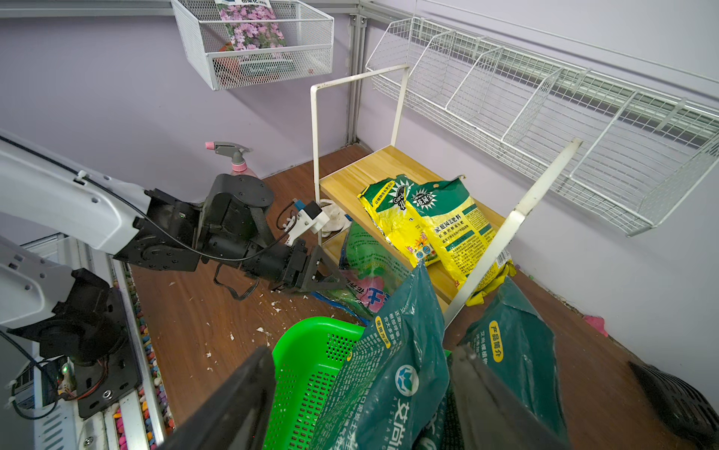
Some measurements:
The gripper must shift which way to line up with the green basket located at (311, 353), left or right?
left

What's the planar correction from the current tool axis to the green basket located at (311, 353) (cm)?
8.5cm to the left and 28.2cm down

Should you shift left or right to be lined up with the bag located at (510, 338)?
right

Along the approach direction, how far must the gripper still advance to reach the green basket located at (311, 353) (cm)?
~21.5cm

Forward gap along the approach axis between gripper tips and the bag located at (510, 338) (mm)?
~75mm

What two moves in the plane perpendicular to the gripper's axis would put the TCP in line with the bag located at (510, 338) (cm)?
11.5cm to the right and 7.7cm down

